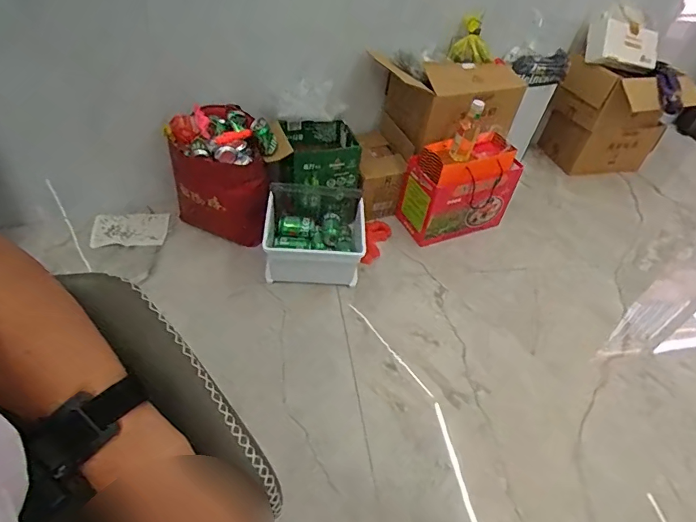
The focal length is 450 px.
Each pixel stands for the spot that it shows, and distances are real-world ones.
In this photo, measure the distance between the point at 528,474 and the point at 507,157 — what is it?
1.028 m

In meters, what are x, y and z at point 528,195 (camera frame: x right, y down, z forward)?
(0.801, -0.291, 1.999)

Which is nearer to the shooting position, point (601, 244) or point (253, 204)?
point (253, 204)

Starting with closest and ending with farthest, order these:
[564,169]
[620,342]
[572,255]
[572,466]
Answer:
[572,466] < [620,342] < [572,255] < [564,169]

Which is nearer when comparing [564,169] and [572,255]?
[572,255]

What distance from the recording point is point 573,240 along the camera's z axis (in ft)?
5.773

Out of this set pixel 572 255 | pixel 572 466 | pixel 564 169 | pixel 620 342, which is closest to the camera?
pixel 572 466

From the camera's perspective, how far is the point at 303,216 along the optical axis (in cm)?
154.2

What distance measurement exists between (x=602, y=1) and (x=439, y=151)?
107.0 centimetres

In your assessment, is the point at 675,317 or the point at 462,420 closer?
the point at 462,420

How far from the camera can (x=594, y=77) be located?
6.159ft

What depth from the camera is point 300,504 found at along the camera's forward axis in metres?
1.040

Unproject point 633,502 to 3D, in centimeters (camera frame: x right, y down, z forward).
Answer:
(67.1, 56.8, 105.7)

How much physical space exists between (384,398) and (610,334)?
0.816m

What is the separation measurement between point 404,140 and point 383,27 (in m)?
0.381

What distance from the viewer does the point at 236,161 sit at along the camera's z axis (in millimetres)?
1362

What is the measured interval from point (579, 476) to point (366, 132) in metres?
1.322

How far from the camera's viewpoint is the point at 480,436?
1.199 m

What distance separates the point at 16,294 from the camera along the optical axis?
275mm

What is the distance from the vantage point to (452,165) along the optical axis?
1.484 meters

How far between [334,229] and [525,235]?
77.1cm

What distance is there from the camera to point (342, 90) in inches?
60.07

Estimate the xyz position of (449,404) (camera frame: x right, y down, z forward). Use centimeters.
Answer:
(28.4, 40.3, 126.1)
